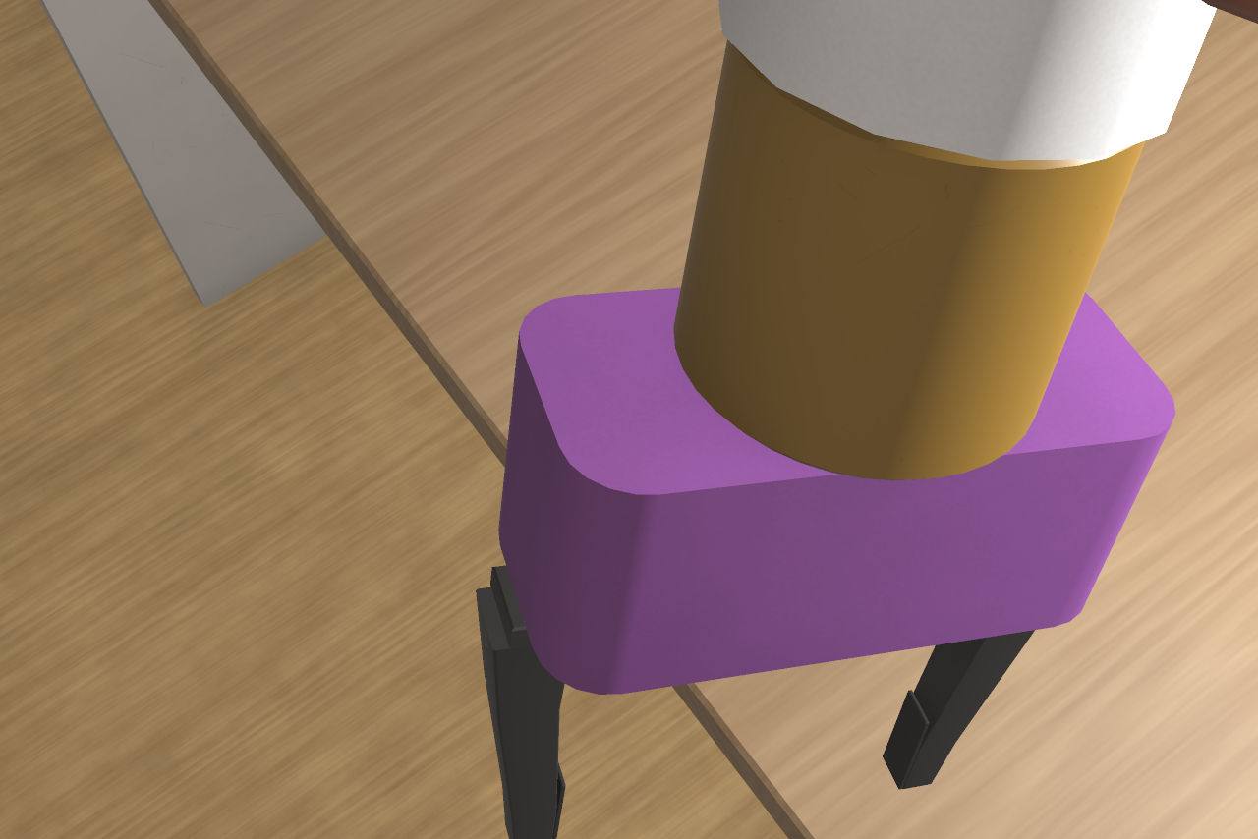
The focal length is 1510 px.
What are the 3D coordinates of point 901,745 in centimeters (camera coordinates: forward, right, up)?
(37.4, 6.7, -8.0)

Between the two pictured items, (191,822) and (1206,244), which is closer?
(1206,244)

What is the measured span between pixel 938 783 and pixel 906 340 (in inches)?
12.30

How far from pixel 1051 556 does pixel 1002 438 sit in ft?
0.147

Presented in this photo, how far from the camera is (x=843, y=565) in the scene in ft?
0.896

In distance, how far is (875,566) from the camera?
276 millimetres

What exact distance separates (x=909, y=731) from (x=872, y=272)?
17.6 centimetres

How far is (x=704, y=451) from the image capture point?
256 mm

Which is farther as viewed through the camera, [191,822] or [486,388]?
[191,822]

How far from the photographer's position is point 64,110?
148.3 centimetres

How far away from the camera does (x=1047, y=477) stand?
0.273 metres

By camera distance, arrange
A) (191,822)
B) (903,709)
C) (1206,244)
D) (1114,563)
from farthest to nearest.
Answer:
(191,822)
(1206,244)
(1114,563)
(903,709)

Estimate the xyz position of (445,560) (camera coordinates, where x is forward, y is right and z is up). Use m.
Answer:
(1.290, -0.156, -0.120)

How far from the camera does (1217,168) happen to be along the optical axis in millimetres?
610

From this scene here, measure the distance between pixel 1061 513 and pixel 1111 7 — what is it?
0.370ft

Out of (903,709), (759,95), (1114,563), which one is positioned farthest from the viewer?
(1114,563)

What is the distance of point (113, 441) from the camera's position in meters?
1.336

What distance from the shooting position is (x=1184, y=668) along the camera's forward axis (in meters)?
0.525

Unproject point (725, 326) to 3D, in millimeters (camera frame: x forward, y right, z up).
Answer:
(250, 16, 15)

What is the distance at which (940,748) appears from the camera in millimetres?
370

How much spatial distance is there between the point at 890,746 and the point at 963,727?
0.022m

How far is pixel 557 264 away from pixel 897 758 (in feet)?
0.905
